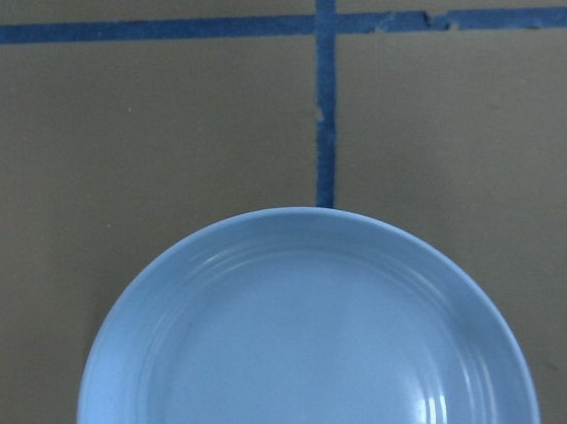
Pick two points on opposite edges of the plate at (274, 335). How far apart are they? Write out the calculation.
True size: about 18.6 cm
Edges: (91, 346), (519, 346)
Size in the image = 519 - 91 = 428 px
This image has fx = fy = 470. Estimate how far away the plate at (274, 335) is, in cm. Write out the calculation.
Depth = focal length * true size / size in the image = 470 * 18.6 / 428 = 20.4 cm
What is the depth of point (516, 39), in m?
0.221
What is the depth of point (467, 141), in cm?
22.3
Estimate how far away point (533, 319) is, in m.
0.221
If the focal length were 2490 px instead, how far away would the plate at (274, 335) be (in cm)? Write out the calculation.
Depth = focal length * true size / size in the image = 2490 * 18.6 / 428 = 108.2 cm
